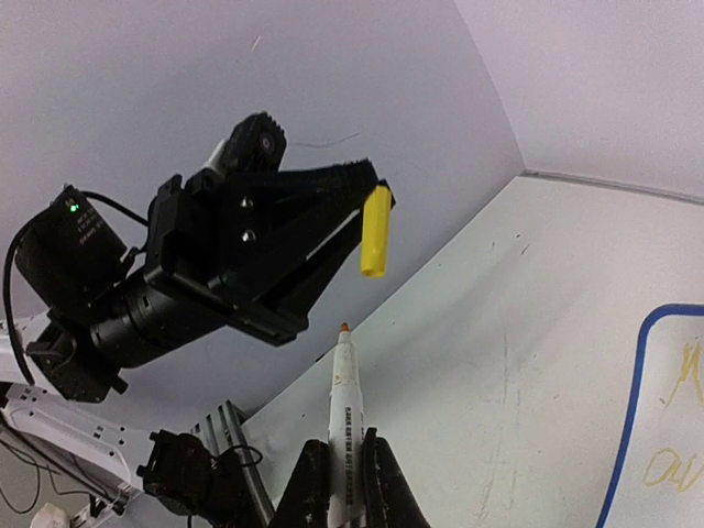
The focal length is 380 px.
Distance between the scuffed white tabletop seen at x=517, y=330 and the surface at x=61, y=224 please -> approx 479 millimetres
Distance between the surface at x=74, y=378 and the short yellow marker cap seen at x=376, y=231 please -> approx 224 millimetres
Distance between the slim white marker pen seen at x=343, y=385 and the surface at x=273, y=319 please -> approx 90 millimetres
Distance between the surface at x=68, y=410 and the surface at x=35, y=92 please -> approx 406 millimetres
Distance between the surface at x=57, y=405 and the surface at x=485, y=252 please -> approx 645 millimetres
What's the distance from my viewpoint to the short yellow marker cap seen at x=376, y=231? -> The short yellow marker cap seen at x=376, y=231 sits about 159 millimetres away.
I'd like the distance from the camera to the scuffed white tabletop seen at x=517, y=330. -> Roughly 443 millimetres from the viewpoint.
